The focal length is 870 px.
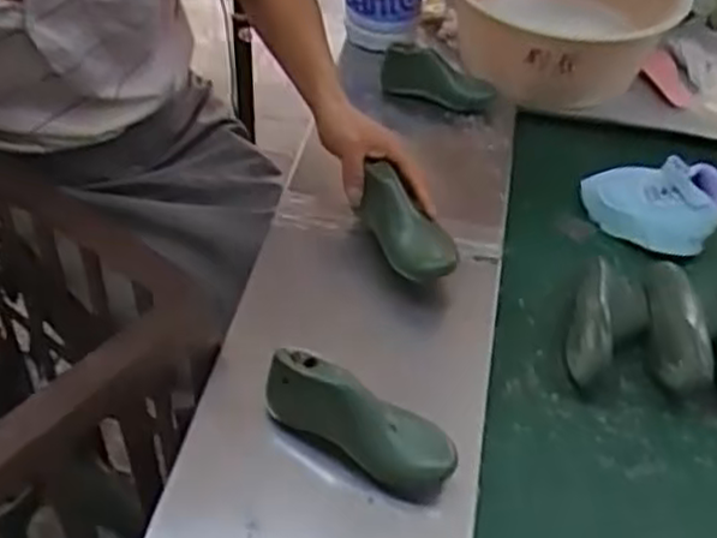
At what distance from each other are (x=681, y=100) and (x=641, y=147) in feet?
0.431

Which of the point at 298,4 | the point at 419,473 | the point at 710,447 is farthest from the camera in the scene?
the point at 298,4

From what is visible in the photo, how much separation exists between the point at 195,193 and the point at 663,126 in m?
0.574

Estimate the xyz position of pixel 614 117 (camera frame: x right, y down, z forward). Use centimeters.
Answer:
(31.6, -18.7, 107.0)

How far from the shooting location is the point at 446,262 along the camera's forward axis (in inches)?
31.92

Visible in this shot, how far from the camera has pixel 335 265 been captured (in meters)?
0.920

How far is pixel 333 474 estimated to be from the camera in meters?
0.720

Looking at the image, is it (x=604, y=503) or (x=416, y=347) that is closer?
(x=604, y=503)

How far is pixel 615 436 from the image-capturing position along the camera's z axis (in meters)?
0.769

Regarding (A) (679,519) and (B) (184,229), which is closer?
(A) (679,519)

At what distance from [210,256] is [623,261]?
0.465 metres

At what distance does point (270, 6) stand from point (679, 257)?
634 millimetres

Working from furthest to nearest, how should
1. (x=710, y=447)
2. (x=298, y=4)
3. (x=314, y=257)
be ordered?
(x=298, y=4) > (x=314, y=257) > (x=710, y=447)

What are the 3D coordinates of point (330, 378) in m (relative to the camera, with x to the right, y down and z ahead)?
(-0.022, 0.088, 0.695)

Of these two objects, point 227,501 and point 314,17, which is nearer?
point 227,501

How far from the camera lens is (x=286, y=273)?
0.928 m

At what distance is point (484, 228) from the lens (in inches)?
36.68

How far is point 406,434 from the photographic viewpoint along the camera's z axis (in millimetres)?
696

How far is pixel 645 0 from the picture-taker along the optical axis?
4.250ft

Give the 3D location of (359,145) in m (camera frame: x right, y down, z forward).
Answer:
(0.001, -0.125, 0.882)

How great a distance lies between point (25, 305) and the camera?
3.684ft

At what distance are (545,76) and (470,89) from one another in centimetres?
9.1

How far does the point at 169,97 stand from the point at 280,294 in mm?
287
